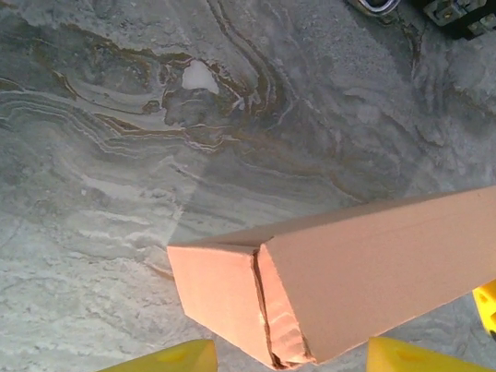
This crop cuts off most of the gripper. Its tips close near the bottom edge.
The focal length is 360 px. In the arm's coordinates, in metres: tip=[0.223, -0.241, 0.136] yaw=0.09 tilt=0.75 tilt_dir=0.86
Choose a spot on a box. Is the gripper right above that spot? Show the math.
Box: at (297, 291)
Where the gripper would land: (249, 338)
Error right in the image ≈ 0.007 m
Error up in the image ≈ 0.016 m
Image right, in the arm's axes = (cos(yaw), sin(yaw)) = (cos(0.09), sin(0.09)) = (0.996, 0.090)
Image up, in the arm's axes = (-sin(yaw), cos(yaw)) = (-0.090, 0.996)
Move = error right * image right + error up * image up = 0.007 * (0.996, 0.090) + 0.016 * (-0.090, 0.996) = (0.006, 0.017) m
New position = tip + move = (0.223, -0.241) + (0.006, 0.017) = (0.229, -0.224) m
Distance to move = sqrt(0.006^2 + 0.017^2) = 0.018 m
Lined up (within 0.02 m)? 0.018 < 0.02, so yes
